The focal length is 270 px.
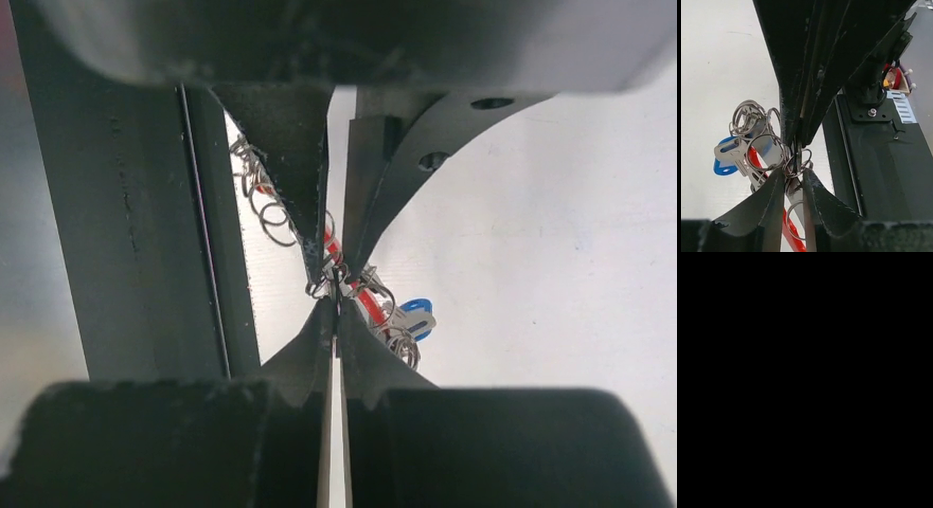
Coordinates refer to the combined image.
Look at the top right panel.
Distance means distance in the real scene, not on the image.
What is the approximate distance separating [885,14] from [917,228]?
0.060 metres

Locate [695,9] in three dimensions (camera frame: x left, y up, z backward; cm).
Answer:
(22.3, 23.3, -53.4)

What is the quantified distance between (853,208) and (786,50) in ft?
1.020

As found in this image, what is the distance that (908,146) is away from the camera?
0.424 m

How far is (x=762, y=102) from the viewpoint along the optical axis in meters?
0.427

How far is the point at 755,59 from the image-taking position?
48.1 cm

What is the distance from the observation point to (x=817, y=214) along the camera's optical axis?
82mm

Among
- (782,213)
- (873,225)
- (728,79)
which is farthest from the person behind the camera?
(728,79)

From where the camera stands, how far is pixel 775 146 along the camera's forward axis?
15.9 centimetres

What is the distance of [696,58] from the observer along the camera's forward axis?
45.7cm

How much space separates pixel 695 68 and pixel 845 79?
0.409 meters

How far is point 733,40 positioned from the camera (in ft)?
1.639

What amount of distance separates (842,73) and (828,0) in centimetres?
2.6

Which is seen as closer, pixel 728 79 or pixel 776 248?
pixel 776 248

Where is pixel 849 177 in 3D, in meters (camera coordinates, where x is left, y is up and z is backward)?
(-0.061, -0.074, -0.383)

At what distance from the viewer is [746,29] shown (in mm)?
524

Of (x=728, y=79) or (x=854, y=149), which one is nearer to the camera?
(x=854, y=149)
